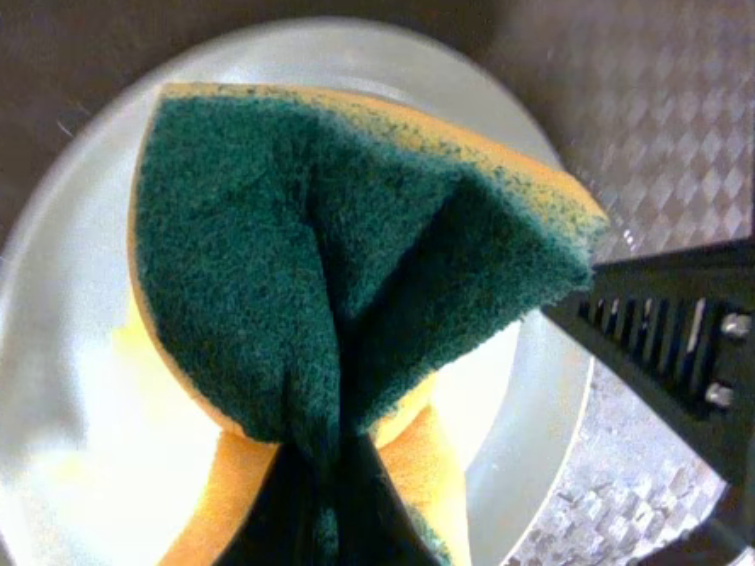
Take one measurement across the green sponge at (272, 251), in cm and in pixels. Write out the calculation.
Real span ≈ 6.0 cm
Edges: (132, 198), (490, 334)
Apparent span = √((490 - 132)² + (334 - 198)²) = 383 px
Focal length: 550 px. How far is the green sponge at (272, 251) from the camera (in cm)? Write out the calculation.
Depth = focal length × real span / apparent span = 550 × 6.0 / 383 = 8.6 cm
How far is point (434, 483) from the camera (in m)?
0.104
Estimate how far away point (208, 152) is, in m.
0.086
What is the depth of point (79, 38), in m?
0.137
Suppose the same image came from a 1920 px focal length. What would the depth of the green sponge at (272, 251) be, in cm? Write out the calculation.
Depth = focal length × real span / apparent span = 1920 × 6.0 / 383 = 30.1 cm
